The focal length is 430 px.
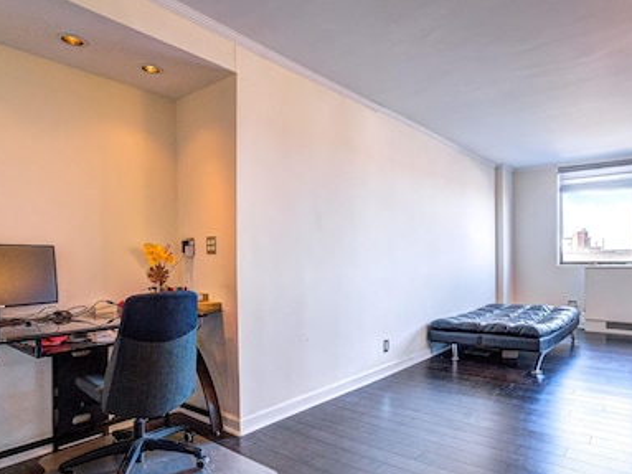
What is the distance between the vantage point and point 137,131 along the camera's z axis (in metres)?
3.35

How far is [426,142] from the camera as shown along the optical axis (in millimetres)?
4914

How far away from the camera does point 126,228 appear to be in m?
3.23

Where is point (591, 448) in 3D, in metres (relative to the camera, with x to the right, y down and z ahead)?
(1.68, 1.28, 2.34)

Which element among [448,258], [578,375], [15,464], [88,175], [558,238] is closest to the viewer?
[15,464]

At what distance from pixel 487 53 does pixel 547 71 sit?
0.62m

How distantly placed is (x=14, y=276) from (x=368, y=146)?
2.85m

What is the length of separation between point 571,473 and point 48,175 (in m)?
3.56

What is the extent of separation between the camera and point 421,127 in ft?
15.6

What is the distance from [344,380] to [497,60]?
2802 mm

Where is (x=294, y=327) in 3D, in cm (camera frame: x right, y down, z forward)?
(-15, 70, 323)

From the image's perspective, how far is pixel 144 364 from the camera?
7.16 feet

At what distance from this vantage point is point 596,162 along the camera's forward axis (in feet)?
20.0

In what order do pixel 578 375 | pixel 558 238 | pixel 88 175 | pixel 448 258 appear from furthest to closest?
pixel 558 238, pixel 448 258, pixel 578 375, pixel 88 175

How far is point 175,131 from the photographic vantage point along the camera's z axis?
3542 millimetres

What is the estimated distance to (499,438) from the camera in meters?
2.57

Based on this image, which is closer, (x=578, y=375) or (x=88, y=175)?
(x=88, y=175)

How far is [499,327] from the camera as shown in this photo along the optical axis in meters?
4.22

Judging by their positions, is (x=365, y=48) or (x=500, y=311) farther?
(x=500, y=311)

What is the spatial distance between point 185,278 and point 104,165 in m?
0.95

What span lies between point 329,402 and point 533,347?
212 centimetres

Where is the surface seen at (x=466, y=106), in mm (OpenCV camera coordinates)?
(1465, -1250, 4061)

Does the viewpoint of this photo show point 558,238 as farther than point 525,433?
Yes
